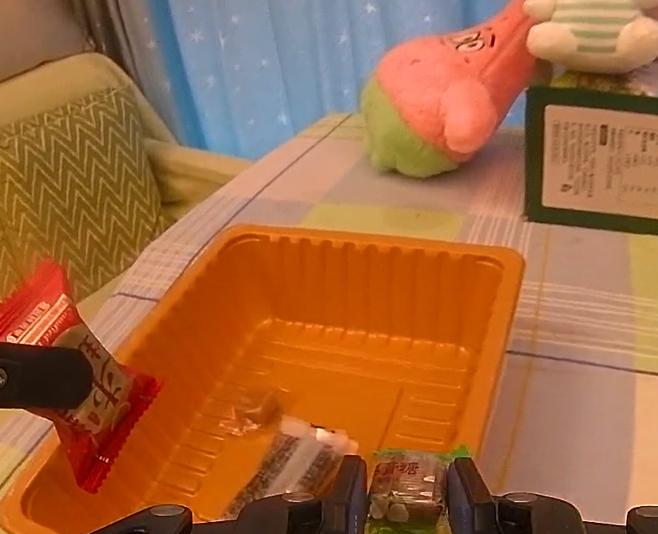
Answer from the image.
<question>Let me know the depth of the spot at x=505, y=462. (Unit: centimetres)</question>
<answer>The camera is 30.8cm from the spot at x=505, y=462.</answer>
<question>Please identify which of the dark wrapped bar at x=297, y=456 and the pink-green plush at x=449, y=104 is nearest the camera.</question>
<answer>The dark wrapped bar, I think.</answer>
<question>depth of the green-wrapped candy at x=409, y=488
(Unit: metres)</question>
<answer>Approximately 0.128m.</answer>
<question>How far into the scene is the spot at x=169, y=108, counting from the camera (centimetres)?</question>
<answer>Looks like 144.8cm.</answer>
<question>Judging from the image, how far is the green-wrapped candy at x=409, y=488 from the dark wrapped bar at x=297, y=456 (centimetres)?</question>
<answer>About 18.8cm, straight-line.</answer>
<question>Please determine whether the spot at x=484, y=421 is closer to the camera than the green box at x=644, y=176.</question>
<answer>Yes</answer>
